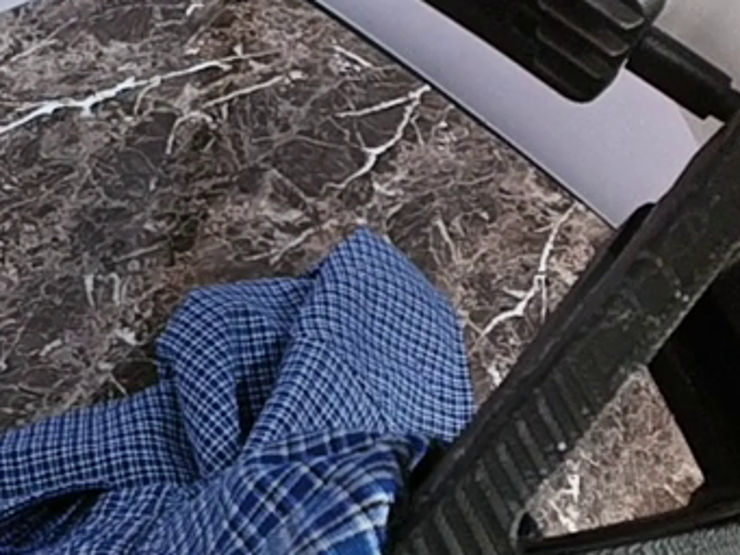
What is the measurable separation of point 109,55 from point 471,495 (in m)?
0.569

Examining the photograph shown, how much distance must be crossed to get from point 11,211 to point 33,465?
0.213 meters

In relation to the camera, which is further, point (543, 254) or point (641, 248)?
point (543, 254)

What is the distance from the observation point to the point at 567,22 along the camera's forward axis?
0.398ft

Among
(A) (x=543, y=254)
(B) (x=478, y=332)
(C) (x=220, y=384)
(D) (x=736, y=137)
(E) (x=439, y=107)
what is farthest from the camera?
(E) (x=439, y=107)

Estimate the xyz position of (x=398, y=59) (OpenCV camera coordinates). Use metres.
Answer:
(0.030, -0.216, 0.721)

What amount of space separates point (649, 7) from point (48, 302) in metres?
0.394

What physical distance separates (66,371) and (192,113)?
243 millimetres

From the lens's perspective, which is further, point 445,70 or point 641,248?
point 445,70

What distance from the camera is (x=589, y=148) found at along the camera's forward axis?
0.667 meters

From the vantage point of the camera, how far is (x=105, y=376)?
0.405m

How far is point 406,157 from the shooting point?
2.002 ft

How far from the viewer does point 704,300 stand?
0.364ft

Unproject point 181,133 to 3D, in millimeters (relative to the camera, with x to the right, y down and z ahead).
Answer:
(-141, -109, 541)

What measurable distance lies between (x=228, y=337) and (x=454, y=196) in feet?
0.947

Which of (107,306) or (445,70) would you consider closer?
(107,306)

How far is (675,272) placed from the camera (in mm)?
92

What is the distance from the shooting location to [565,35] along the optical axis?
4.94 inches

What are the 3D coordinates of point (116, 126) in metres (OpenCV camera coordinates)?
(-0.187, -0.113, 0.524)

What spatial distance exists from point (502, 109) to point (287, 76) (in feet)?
0.708

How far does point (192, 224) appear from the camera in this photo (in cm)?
49.3

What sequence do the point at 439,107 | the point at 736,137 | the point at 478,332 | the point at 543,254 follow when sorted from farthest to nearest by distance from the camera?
the point at 439,107, the point at 543,254, the point at 478,332, the point at 736,137

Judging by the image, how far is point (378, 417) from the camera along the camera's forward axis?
1.166 feet
